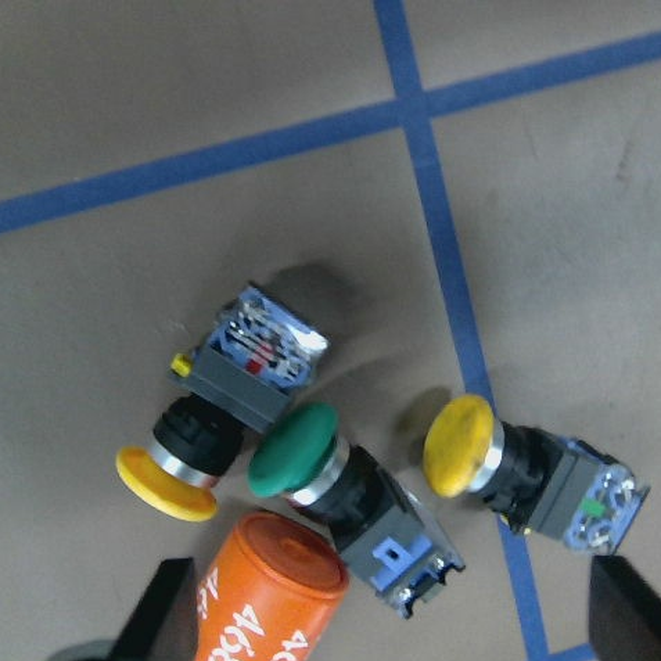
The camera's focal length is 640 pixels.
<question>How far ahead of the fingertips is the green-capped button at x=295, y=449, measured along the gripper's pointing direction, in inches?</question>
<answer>approx. 1.8 inches</answer>
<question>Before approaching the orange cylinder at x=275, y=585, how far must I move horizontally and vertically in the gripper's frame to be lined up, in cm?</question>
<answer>left 3.6 centimeters; down 2.8 centimeters</answer>
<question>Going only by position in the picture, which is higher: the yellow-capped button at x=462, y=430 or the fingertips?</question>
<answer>the yellow-capped button at x=462, y=430</answer>
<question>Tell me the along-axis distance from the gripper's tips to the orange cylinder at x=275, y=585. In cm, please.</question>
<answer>approx. 4.4 centimeters</answer>
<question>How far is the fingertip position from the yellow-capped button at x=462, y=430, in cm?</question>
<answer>approx. 7.3 centimeters</answer>
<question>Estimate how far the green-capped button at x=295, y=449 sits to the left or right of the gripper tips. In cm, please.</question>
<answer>left 2.9 centimeters</answer>
